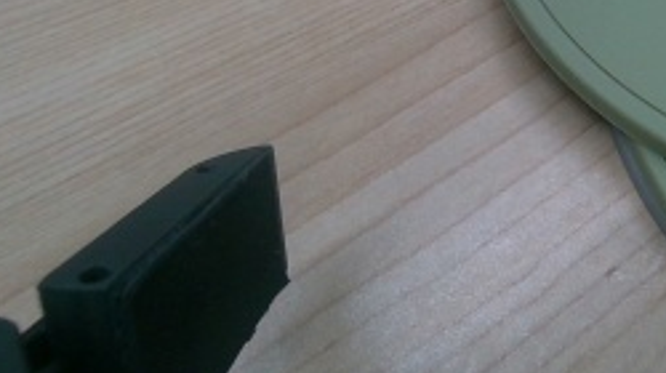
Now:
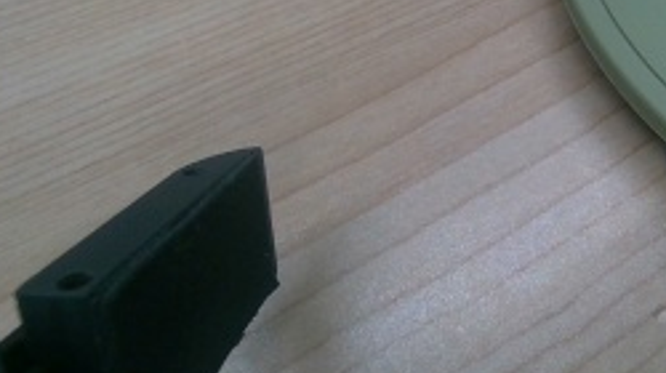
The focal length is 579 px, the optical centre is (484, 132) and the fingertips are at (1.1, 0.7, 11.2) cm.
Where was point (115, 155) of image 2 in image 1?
[98, 166]
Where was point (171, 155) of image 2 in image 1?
[152, 163]
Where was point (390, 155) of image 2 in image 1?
[359, 150]
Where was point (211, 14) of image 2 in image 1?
[183, 30]
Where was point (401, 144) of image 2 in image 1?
[369, 139]
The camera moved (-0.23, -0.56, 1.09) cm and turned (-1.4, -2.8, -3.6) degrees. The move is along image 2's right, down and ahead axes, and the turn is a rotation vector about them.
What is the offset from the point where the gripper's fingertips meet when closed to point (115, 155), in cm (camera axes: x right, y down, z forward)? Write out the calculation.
In image 1: (98, 166)
Lens distortion: small
Without the rotation = (98, 166) rotated by (1.4, 2.8, 3.6) degrees = (137, 128)
Parallax in y = 128 - 155 = -27 px
Pixels from centre = 128 - 132 = -4 px
Depth = (focal length * move down - pixels from centre * move ahead) / parallax = (579 * (-0.56) - (-4) * 1.09) / (-27) = (-324.24 - (-4.36)) / (-27) = -319.88 / (-27) = 11.8 cm
Right of the camera = (x - centre x) * depth / focal length = (115 - 484) * 11.8 / 579 = -7.5 cm
Down from the camera = (y - centre y) * depth / focal length = (155 - 132) * 11.8 / 579 = 0.5 cm
Offset = (right, down, depth) - fingertips = (-7.5, 0.5, 11.8) - (1.1, 0.7, 11.2) = (-8.6, -0.2, 0.6) cm
Between the fingers? no
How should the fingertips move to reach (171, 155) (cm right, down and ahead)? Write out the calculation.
In image 1: (152, 163)
Lens distortion: small
Without the rotation = (152, 163) rotated by (1.4, 2.8, 3.6) degrees = (188, 129)
Parallax in y = 129 - 155 = -26 px
Pixels from centre = 129 - 132 = -3 px
Depth = (focal length * move down - pixels from centre * move ahead) / parallax = (579 * (-0.56) - (-3) * 1.09) / (-26) = (-324.24 - (-3.27)) / (-26) = -320.97 / (-26) = 12.3 cm
Right of the camera = (x - centre x) * depth / focal length = (171 - 484) * 12.3 / 579 = -6.6 cm
Down from the camera = (y - centre y) * depth / focal length = (155 - 132) * 12.3 / 579 = 0.5 cm
Offset = (right, down, depth) - fingertips = (-6.6, 0.5, 12.3) - (1.1, 0.7, 11.2) = (-7.7, -0.2, 1.1) cm
Between the fingers? no
